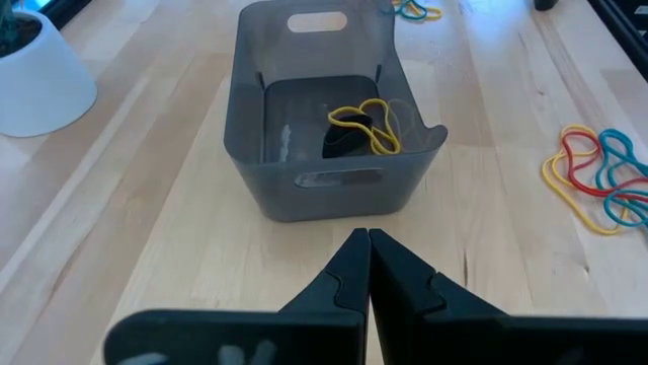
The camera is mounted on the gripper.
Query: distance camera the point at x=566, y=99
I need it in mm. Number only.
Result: 342
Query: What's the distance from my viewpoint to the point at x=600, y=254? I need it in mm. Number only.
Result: 240
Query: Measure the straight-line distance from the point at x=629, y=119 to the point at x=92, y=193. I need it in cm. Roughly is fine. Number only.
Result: 51
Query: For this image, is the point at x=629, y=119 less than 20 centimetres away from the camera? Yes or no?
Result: No
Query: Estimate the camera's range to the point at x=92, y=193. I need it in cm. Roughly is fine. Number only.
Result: 27
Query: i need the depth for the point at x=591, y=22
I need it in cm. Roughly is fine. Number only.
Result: 43
